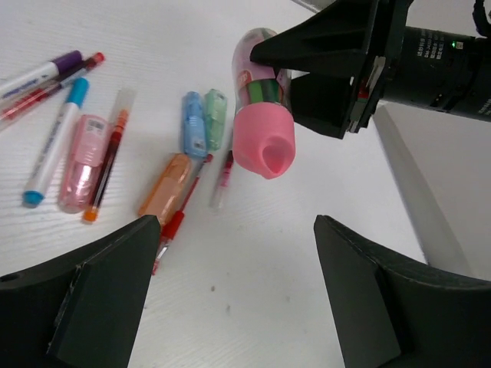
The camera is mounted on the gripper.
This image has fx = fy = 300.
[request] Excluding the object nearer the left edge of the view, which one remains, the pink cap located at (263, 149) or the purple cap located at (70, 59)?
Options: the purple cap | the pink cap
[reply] the pink cap
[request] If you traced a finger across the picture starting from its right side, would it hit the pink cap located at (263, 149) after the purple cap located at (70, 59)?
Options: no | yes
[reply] no
